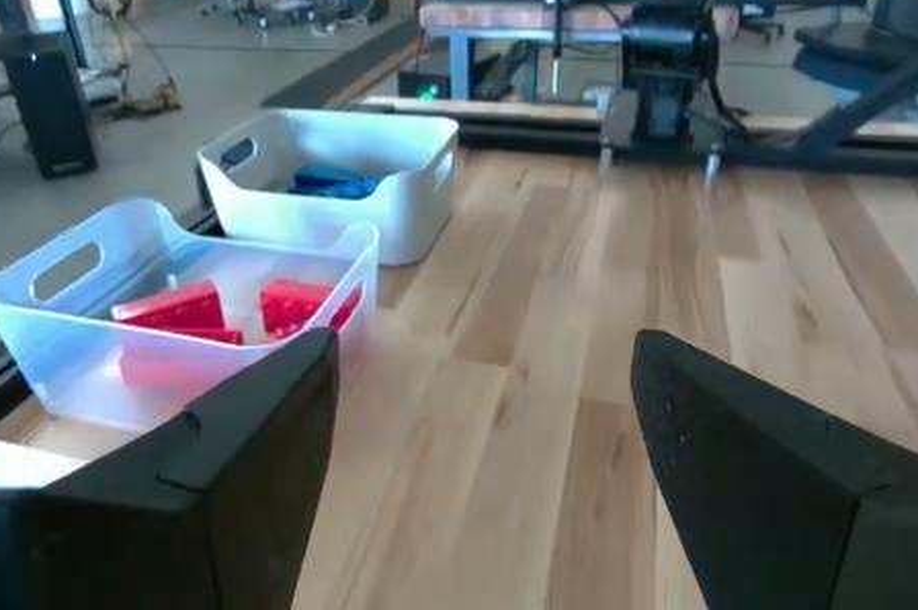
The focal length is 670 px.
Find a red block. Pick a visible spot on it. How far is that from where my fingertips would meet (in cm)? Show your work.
Where the fingertips would meet: at (498, 363), depth ≈ 11.0 cm
Red block: at (175, 310), depth ≈ 41.8 cm
Forward = object depth - fingertip depth = 41.8 - 11.0 = 30.8 cm
Right of the fingertips ≈ -17.5 cm
Down from the fingertips ≈ 2.1 cm
Distance = sqrt(forward^2 + right^2 + down^2) = sqrt(30.8^2 + (-17.5)^2 + 2.1^2) = 35.5 cm
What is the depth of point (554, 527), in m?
0.301
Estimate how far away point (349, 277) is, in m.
0.361
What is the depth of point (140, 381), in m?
0.335
